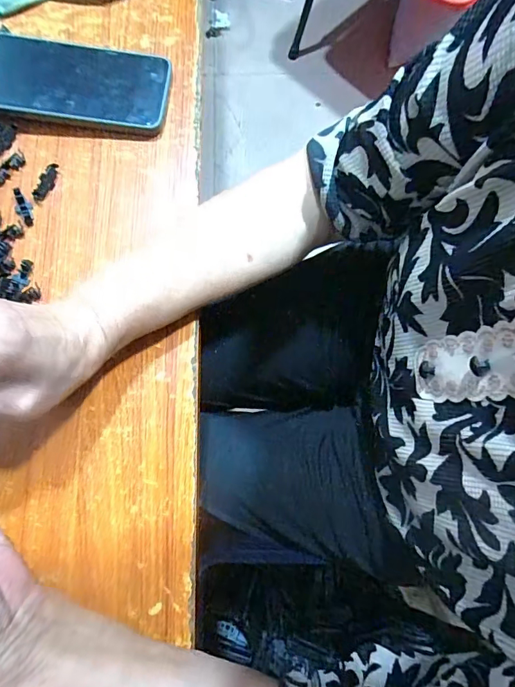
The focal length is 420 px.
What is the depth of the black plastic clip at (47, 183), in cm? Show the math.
Edges: (55, 163), (37, 202)
Actual size ≈ 3.7 cm
Size in the image = √((55 − 37)² + (202 − 163)²) = 43 px
Distance = focal length × actual size ÷ size in the image = 420 × 3.7 ÷ 43 = 36.1 cm
